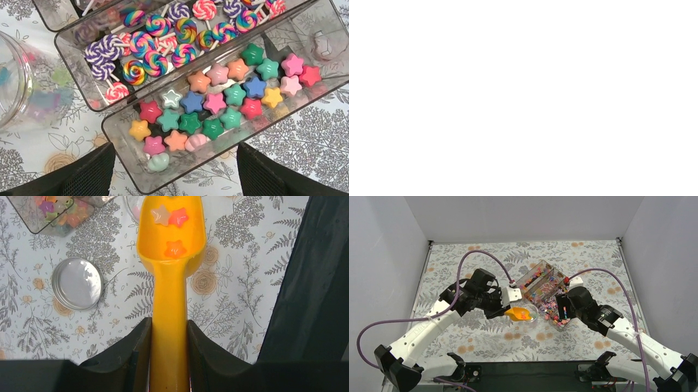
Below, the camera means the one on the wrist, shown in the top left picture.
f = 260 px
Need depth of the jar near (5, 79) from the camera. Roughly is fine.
around 18 cm
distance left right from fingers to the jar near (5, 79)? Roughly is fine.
left by 12 cm
